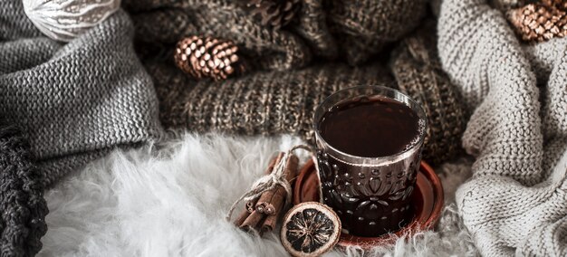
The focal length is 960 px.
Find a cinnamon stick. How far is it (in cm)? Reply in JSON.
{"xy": [268, 193], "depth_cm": 72.6}
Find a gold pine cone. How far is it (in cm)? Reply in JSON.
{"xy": [207, 57], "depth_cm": 81.6}
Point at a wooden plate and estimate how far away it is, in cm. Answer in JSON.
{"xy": [420, 203], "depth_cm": 74.1}
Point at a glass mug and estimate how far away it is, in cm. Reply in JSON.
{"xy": [367, 176], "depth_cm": 68.1}
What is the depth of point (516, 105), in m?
0.730
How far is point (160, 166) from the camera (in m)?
0.755
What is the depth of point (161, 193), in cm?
73.1
